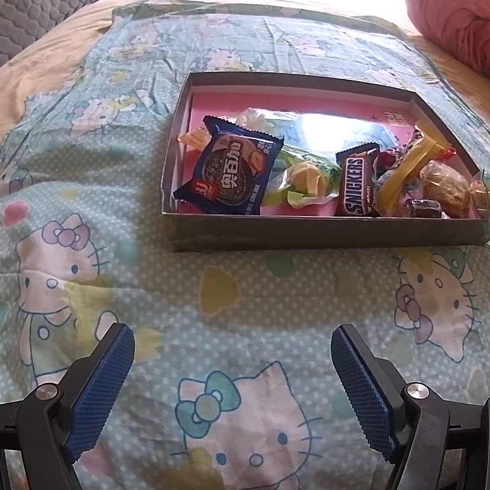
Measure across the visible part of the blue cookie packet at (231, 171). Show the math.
True span ≈ 5.2 cm
Edges: (197, 159), (267, 184)
Apparent span = √((267 − 197)² + (184 − 159)²) = 74 px
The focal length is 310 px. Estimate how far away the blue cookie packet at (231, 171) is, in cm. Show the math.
Distance from the camera = focal length × true span ÷ apparent span = 310 × 5.2 ÷ 74 = 21.8 cm
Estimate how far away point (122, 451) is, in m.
0.133
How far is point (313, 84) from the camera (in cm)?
33.4
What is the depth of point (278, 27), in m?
0.497
